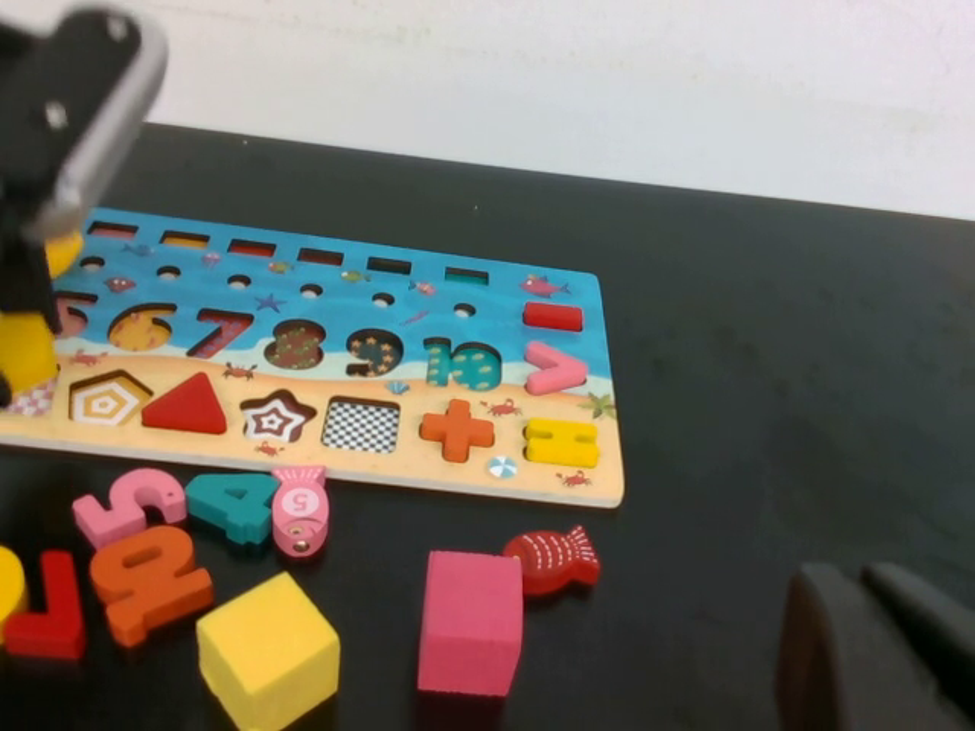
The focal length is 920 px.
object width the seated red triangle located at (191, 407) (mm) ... 25
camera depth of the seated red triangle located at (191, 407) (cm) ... 37
